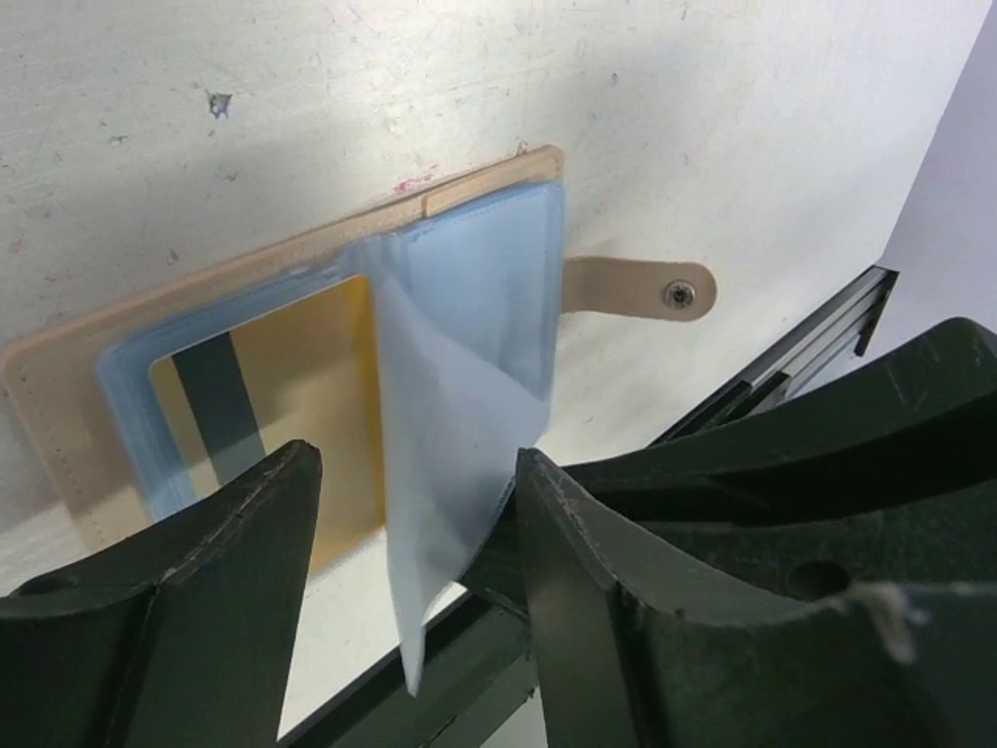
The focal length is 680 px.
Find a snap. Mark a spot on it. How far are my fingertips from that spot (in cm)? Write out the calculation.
Where the fingertips would meet: pixel (414, 459), depth ≈ 14.9 cm
Snap: pixel (637, 289), depth ≈ 22.7 cm
Forward = object depth - fingertip depth = 22.7 - 14.9 = 7.8 cm
Right of the fingertips ≈ 7.3 cm
Down from the fingertips ≈ -4.8 cm
Straight-line distance = √(forward² + right² + down²) = √(7.8² + 7.3² + (-4.8)²) = 11.7 cm
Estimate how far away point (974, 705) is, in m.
0.029
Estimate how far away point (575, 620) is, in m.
0.087
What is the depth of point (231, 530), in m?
0.094
